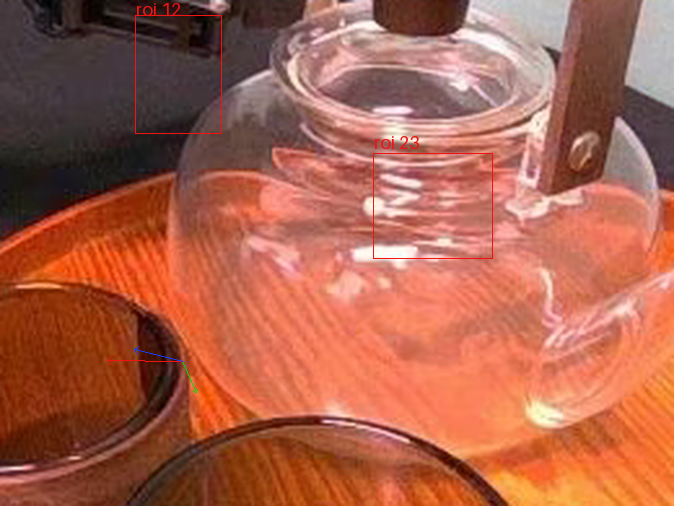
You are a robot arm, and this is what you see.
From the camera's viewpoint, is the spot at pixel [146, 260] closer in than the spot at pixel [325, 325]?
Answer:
No
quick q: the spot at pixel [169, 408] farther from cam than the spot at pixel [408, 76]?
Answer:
No
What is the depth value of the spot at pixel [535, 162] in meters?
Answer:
Approximately 0.248 m
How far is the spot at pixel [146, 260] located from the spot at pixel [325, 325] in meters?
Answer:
Approximately 0.124 m
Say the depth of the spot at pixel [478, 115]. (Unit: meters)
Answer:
Approximately 0.258 m
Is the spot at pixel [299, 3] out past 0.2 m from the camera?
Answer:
Yes
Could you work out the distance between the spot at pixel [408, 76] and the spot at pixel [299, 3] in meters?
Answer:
Approximately 0.053 m
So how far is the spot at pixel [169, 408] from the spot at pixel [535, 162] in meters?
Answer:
Approximately 0.105 m
